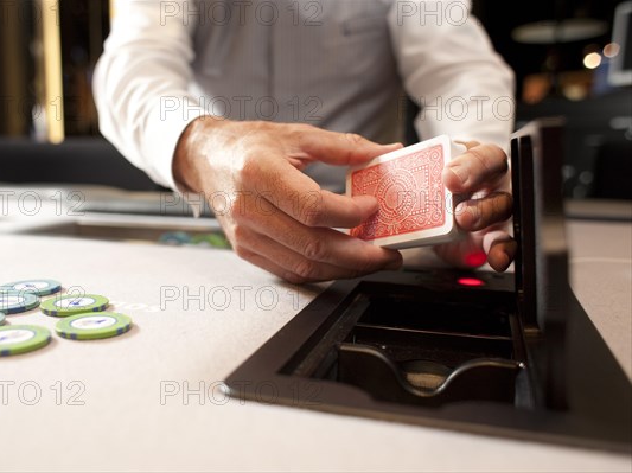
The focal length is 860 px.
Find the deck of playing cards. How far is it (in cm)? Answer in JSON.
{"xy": [408, 196], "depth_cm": 53.3}
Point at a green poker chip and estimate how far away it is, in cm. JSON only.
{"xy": [8, 340], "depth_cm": 42.9}
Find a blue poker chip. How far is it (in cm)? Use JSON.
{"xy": [7, 302], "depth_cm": 48.4}
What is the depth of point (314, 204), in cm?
50.8
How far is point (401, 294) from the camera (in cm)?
54.5
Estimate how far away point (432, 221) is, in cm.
52.0
